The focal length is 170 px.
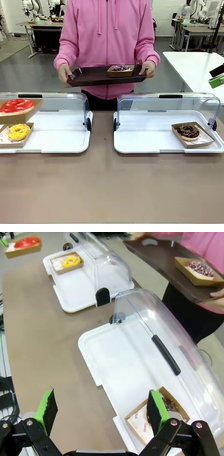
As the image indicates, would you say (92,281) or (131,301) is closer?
(131,301)

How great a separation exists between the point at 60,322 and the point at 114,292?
0.766ft

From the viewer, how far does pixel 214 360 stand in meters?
1.531

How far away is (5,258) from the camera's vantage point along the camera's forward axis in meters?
2.405

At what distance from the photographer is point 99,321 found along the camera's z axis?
1.968 ft

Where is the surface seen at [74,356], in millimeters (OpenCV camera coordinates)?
(-119, 41, 531)

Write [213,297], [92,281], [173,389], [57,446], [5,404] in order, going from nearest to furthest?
[213,297] → [57,446] → [173,389] → [5,404] → [92,281]

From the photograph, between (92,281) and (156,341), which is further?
(92,281)

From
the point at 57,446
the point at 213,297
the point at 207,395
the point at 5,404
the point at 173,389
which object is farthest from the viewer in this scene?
the point at 5,404

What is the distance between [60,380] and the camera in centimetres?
49.0

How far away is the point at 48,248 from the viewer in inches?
96.91

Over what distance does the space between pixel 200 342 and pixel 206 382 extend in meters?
1.516

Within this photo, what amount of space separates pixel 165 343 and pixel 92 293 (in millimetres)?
426

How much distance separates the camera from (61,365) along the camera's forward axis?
1.689 feet

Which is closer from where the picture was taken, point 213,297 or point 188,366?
point 188,366

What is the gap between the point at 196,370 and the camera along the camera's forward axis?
0.317 metres

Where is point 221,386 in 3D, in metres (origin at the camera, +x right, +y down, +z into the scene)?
(0.245, 0.092, 0.315)

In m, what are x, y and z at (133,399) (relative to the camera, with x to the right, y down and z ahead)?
(0.064, 0.159, 0.465)

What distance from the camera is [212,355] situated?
5.137 ft

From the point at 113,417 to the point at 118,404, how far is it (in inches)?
1.78

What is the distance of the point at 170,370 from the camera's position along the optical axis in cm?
51.0

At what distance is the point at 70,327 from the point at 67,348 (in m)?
0.084

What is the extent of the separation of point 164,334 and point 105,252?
1.189ft
